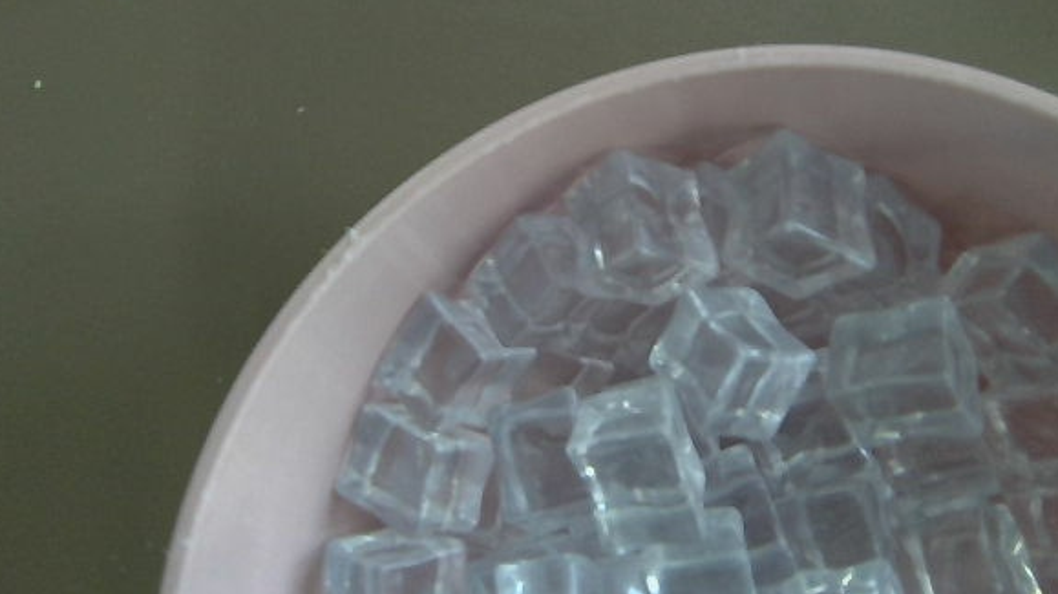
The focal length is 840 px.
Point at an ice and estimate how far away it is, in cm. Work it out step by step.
Pixel: (415, 474)
Edges: (349, 450), (481, 494)
Size in the image = √((481 - 349)² + (494 - 450)²) = 139 px
Physical size ≈ 2.9 cm
Depth = focal length × physical size / size in the image = 840 × 2.9 / 139 = 17.5 cm
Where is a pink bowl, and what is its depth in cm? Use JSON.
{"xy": [1004, 158], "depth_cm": 14.5}
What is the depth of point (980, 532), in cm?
16.3
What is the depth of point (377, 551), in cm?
17.4
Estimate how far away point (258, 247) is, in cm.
23.4
